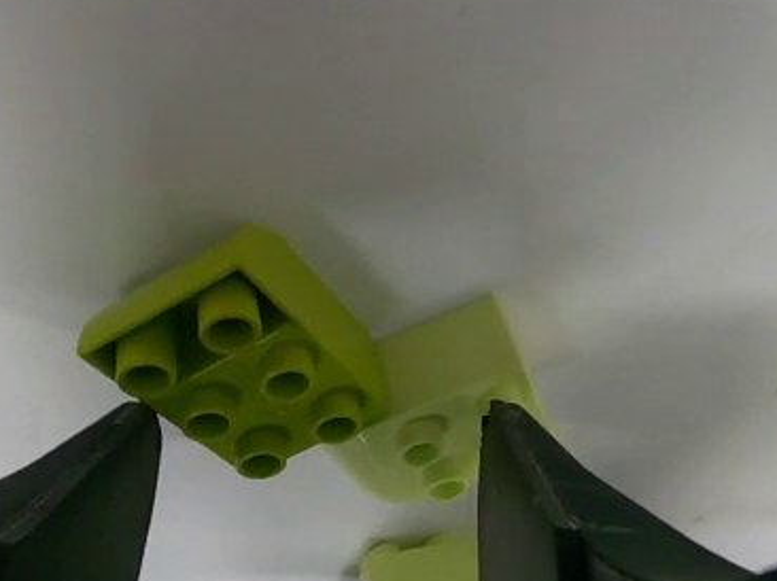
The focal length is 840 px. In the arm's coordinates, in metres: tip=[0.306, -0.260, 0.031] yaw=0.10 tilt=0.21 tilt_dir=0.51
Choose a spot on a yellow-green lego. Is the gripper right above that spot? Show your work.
Yellow-green lego: pixel (232, 344)
Spot straight below the gripper: (286, 425)
Gap right in the picture ≈ -0.008 m
Gap up in the picture ≈ 0.026 m
Picture right, in the arm's axes = (cos(yaw), sin(yaw)) = (cos(0.10), sin(0.10)) = (0.995, 0.100)
Picture up, in the arm's axes = (-sin(yaw), cos(yaw)) = (-0.100, 0.995)
Move = gap right × picture right + gap up × picture up = -0.008 × (0.995, 0.100) + 0.026 × (-0.100, 0.995) = (-0.011, 0.025) m
New position = tip + move = (0.306, -0.260) + (-0.011, 0.025) = (0.295, -0.235) m
Distance to move = √((-0.011)² + 0.025²) = 0.027 m
Lined up (within 0.02 m)? 0.027 ≥ 0.02, so no
